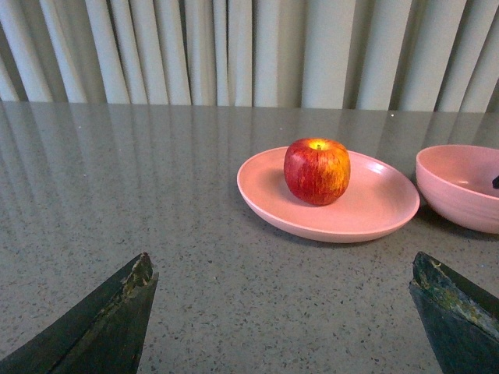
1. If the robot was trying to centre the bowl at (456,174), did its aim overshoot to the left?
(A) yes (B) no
(A)
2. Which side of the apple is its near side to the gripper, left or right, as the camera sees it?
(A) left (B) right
(A)
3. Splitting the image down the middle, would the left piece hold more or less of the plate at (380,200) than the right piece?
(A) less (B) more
(A)
